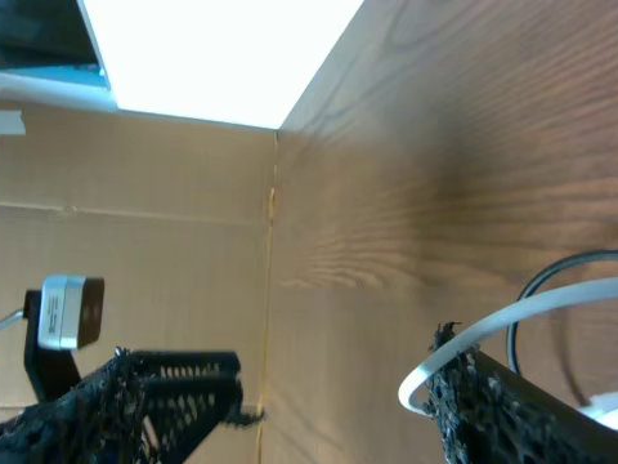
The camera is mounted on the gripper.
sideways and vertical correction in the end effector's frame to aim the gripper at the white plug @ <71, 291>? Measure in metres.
0.113 left; 0.060 down
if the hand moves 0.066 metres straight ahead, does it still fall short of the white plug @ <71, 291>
yes
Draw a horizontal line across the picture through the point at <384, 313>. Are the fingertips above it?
no
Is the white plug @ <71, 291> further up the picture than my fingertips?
yes
